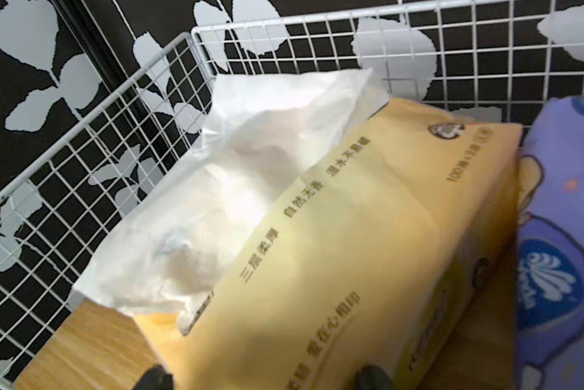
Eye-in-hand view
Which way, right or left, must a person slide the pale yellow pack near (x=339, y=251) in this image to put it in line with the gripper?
left
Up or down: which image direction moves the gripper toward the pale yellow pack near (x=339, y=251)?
up
